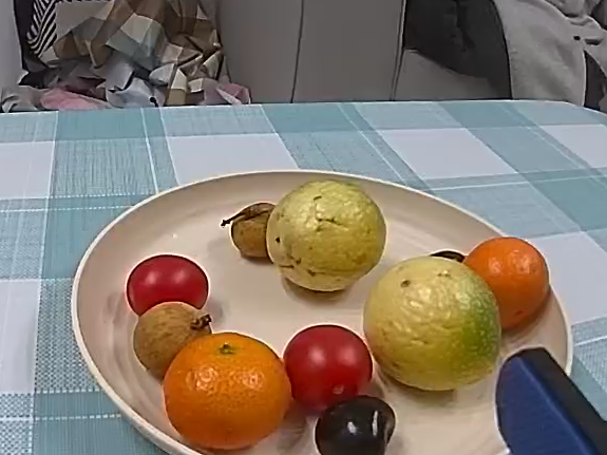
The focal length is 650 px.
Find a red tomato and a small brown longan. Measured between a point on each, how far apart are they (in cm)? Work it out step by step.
Red tomato: pixel (166, 284), depth ≈ 24.5 cm
Small brown longan: pixel (171, 336), depth ≈ 21.5 cm
Offset across the image ≈ 1.3 cm
Depth offset = 24.5 - 21.5 = 3.0 cm
Total distance = √(offset across the image² + depth offset²) = √(1.3² + 3.0²) = 3.3 cm
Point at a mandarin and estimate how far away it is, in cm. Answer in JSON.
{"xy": [226, 391], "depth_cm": 18.5}
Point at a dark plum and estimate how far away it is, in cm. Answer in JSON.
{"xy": [356, 433], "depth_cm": 18.3}
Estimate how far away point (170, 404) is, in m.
0.19
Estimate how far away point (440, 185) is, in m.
0.39
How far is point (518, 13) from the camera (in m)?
1.03
